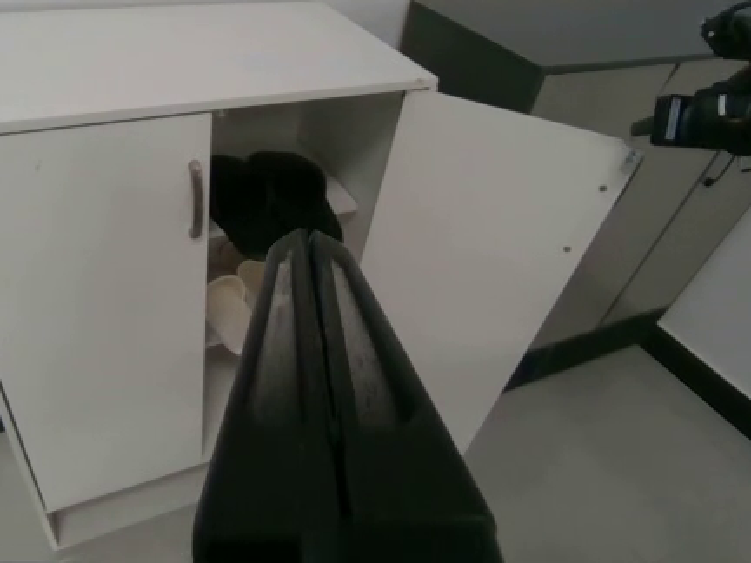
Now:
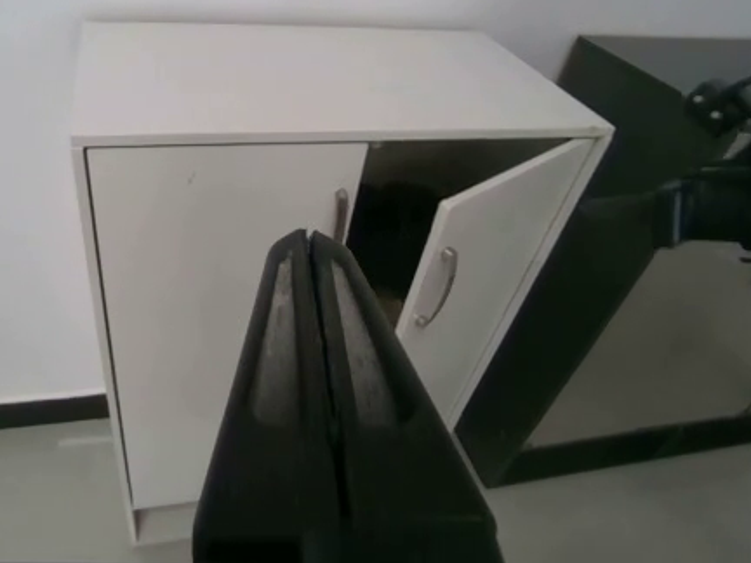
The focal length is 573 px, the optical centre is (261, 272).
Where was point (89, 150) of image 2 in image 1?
out of view
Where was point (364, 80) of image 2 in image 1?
[206, 54]
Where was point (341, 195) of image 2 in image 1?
[195, 167]
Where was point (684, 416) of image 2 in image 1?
[551, 337]
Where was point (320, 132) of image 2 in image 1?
[162, 106]
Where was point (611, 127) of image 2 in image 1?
[435, 78]
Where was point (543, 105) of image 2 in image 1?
[375, 62]
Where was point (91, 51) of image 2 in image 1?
out of view
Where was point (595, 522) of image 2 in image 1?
[490, 445]
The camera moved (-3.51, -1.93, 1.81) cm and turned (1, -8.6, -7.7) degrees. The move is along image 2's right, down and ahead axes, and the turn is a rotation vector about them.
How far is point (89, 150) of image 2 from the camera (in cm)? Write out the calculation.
Match in image 1: out of view, so can't triangulate
Estimated depth ~ 37.8 cm
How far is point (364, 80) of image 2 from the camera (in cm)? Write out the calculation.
Match in image 1: (206, 54)
Lens distortion: small
Without the rotation = (206, 54) rotated by (-1, 8.6, 7.7) degrees = (321, 66)
Disparity in x = 321 - 364 = -43 px
Pixels from centre = 321 - 261 = 60 px
Depth = (focal length * move right - pixels from centre * move ahead) / disparity = (573 * (-3.51) - 60 * 1.81) / (-43) = (-2011.23 - 108.6) / (-43) = -2119.83 / (-43) = 49.3 cm
